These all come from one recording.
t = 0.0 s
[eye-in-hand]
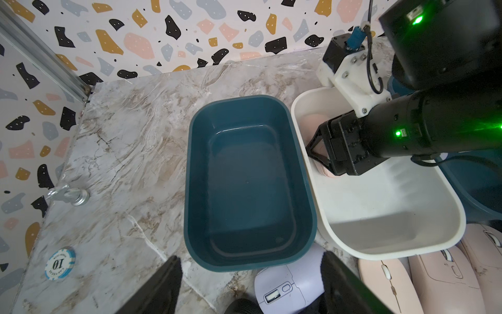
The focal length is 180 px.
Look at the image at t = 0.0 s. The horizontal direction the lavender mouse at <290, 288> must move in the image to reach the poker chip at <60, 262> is left.
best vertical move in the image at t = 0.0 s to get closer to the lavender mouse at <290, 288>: down
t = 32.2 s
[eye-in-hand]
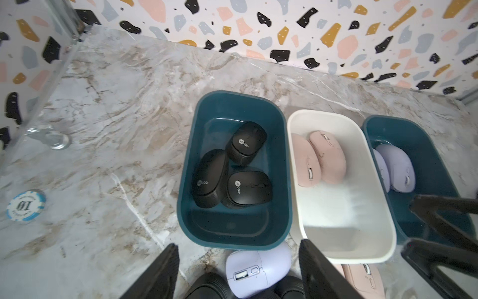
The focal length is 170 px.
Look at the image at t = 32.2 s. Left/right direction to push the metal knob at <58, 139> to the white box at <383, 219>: right.
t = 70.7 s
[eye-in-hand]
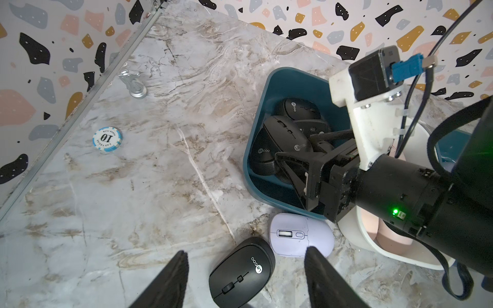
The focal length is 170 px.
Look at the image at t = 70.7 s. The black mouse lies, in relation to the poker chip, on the right side of it in the image.
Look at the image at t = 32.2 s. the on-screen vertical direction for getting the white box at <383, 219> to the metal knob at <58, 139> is up
